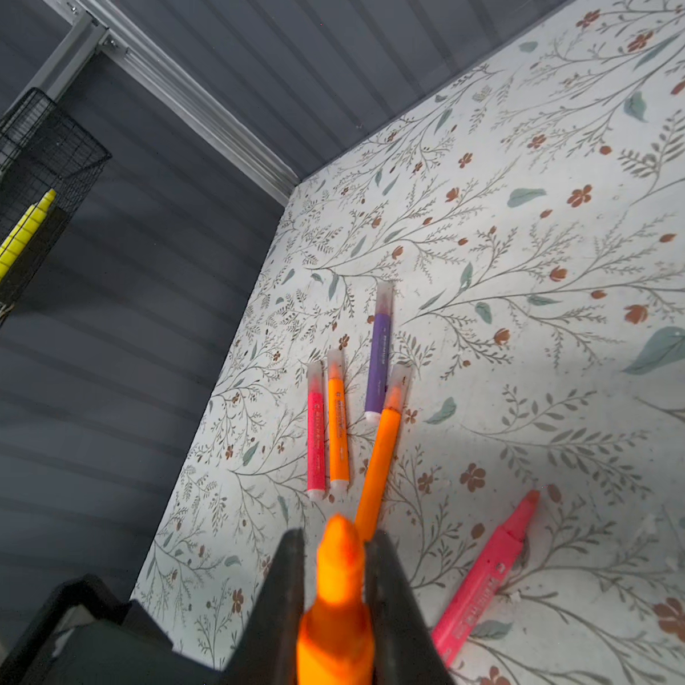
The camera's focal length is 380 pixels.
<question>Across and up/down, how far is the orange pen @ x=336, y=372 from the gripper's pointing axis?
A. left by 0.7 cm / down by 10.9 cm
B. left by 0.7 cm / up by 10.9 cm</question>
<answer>A. left by 0.7 cm / down by 10.9 cm</answer>
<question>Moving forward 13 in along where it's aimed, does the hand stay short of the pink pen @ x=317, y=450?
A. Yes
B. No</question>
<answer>B. No</answer>
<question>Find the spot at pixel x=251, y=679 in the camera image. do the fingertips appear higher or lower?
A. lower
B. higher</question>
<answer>B. higher</answer>
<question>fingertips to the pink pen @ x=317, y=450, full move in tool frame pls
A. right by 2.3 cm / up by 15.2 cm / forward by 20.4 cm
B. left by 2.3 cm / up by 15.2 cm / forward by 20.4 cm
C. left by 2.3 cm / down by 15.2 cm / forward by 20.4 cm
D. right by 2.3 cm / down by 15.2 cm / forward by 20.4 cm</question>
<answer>C. left by 2.3 cm / down by 15.2 cm / forward by 20.4 cm</answer>
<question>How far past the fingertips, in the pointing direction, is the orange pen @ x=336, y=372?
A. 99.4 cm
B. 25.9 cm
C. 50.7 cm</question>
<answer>B. 25.9 cm</answer>
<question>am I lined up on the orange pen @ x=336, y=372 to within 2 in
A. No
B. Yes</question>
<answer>A. No</answer>
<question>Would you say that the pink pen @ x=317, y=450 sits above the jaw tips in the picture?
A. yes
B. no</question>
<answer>A. yes</answer>
